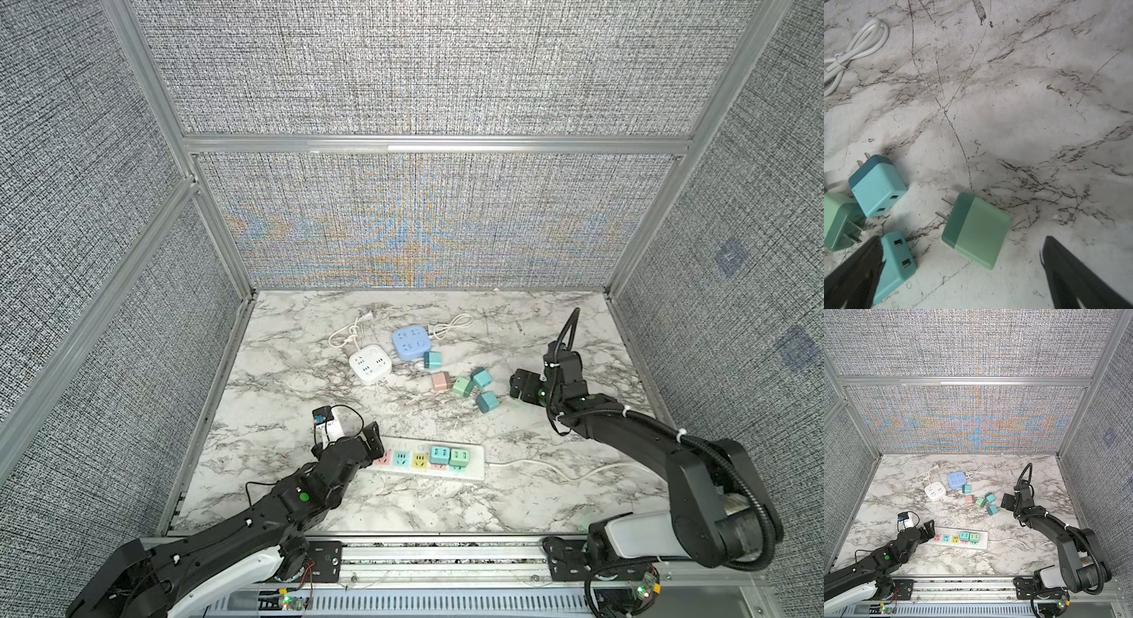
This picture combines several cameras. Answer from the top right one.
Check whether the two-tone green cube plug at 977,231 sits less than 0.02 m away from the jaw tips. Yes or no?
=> no
